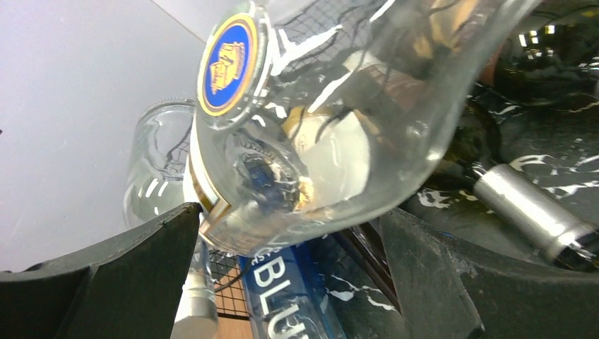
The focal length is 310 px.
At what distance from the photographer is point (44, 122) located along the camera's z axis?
1.425 ft

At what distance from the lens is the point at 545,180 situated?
225 mm

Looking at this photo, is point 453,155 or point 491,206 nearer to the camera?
point 491,206

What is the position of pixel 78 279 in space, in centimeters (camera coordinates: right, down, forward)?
(-4.7, 2.3, 6.6)

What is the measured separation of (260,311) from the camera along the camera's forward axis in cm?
25.0

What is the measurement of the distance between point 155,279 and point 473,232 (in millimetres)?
238

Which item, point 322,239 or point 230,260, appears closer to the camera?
point 322,239

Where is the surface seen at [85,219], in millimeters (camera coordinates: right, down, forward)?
(-322, 72, 466)

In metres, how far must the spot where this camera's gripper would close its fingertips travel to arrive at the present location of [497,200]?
0.134

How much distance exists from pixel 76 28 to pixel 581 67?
0.605 metres

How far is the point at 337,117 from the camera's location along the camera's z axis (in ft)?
0.264

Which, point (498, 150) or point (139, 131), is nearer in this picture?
point (498, 150)

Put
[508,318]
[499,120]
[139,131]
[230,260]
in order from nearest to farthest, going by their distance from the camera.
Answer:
[508,318]
[499,120]
[139,131]
[230,260]

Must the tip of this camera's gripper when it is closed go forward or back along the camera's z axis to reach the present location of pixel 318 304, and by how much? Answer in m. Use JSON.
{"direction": "forward", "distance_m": 0.095}

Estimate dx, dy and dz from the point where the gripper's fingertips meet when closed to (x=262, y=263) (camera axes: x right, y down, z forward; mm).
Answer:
(-26, 65, 129)

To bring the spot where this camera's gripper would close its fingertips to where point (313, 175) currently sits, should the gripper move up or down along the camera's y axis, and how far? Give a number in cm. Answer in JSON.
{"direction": "up", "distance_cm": 1.7}

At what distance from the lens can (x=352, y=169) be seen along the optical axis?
0.086 meters

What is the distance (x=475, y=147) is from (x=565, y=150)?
0.080 metres

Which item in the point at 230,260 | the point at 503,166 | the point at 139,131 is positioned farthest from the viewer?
the point at 230,260

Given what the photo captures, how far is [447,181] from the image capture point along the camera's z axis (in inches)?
8.69

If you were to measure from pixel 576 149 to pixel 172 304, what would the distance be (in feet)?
0.926

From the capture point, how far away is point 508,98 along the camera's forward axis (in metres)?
0.229

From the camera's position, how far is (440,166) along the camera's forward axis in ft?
0.724

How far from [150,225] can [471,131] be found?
21.0 centimetres

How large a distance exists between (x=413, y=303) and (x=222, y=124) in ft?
0.297

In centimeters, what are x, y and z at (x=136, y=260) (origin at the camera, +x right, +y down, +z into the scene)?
(-4.7, 2.6, 9.0)

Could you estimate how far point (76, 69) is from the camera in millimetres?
464
